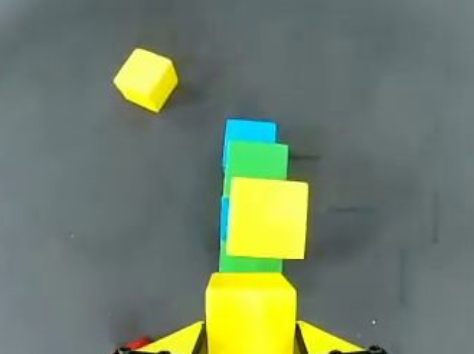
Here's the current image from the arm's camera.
Input: Could you tell me the width of the yellow cube at pixel (267, 225)? Measure in cm. Number only.
Output: 2.8
